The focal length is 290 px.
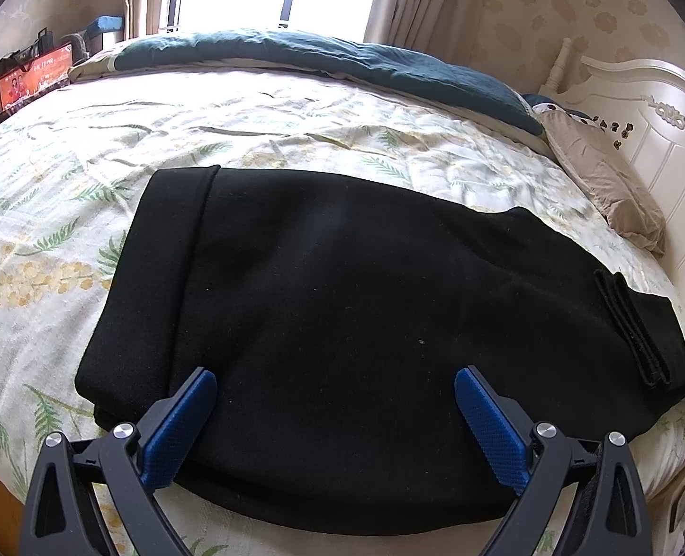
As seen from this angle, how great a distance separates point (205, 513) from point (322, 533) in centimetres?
4.5

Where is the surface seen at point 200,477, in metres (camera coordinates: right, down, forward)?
(-0.051, 0.071, 0.078)

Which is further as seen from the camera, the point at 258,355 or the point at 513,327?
the point at 513,327

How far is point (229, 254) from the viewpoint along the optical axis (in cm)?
12.9

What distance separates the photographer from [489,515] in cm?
8.5

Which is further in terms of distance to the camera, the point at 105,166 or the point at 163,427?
the point at 105,166

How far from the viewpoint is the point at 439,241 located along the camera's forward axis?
0.562ft

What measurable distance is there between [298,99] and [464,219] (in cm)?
33.8

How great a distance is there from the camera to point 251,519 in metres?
0.077

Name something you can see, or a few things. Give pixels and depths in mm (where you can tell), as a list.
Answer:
- teal blanket [337,52]: 561 mm
- floral bedsheet [76,180]
- orange box [23,85]
- beige pillow [607,185]

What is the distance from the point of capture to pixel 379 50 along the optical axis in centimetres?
62.2

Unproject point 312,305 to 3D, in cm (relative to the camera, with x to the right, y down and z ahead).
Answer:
(-1.3, 1.2, 12.1)

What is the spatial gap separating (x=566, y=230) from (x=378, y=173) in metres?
0.296

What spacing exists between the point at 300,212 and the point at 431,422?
0.119 m

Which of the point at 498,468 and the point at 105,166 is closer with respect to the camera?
the point at 498,468

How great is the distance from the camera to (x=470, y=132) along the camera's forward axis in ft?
1.741

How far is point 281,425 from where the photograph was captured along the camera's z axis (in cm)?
9.3

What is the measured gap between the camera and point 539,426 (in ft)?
0.208
